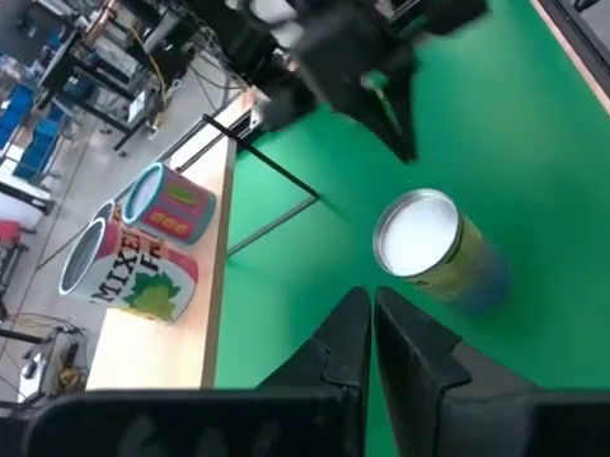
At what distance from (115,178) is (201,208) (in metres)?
4.176

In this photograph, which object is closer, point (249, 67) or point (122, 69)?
point (249, 67)

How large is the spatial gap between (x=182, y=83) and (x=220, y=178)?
158.69 inches

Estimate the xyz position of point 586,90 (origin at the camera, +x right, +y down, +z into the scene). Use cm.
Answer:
(24.3, -11.9, 33.7)

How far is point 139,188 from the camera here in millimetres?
388

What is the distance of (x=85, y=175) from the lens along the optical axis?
16.085ft

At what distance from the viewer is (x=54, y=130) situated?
4697 millimetres

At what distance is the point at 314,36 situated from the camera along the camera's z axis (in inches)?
10.15

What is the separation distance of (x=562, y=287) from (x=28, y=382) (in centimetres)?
344.8

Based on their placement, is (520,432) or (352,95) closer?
(520,432)

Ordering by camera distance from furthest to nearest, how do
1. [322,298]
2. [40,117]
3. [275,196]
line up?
[40,117] > [275,196] > [322,298]

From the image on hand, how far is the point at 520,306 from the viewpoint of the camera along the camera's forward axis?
299mm

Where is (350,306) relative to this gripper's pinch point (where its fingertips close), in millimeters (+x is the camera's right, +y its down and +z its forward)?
(-8, -3, -18)

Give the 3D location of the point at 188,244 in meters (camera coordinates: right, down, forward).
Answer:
(-0.106, 0.015, 0.388)

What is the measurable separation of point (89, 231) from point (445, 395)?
1.147 ft

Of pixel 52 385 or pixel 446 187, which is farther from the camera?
pixel 52 385

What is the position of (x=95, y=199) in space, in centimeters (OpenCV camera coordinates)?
(-208.7, -28.6, 427.0)

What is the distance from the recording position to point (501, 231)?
1.104 feet

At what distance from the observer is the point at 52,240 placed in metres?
4.589

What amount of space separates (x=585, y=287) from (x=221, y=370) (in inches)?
16.08

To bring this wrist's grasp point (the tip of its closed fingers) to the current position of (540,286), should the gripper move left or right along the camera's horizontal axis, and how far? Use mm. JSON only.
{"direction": "right", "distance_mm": 159}

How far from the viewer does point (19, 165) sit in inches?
186.19

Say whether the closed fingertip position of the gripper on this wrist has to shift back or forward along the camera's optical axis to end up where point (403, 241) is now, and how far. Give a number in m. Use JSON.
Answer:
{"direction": "forward", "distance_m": 0.180}

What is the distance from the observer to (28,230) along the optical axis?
525.2cm

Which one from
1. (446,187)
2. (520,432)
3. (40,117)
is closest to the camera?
(520,432)

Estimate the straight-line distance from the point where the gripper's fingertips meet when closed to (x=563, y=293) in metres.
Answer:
0.243

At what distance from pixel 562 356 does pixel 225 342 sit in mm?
391
